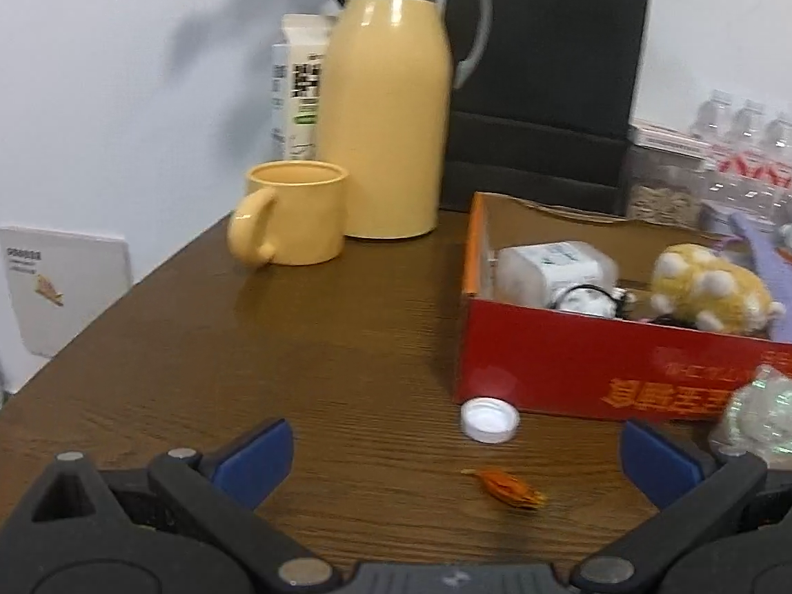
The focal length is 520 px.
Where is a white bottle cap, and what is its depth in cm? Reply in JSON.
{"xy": [489, 420], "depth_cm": 27.3}
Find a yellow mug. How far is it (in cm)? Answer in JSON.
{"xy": [290, 218], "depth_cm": 42.5}
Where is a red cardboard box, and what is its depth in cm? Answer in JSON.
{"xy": [547, 361], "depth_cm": 27.7}
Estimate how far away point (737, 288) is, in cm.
31.1
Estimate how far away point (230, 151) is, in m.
0.750
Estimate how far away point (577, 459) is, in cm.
26.6
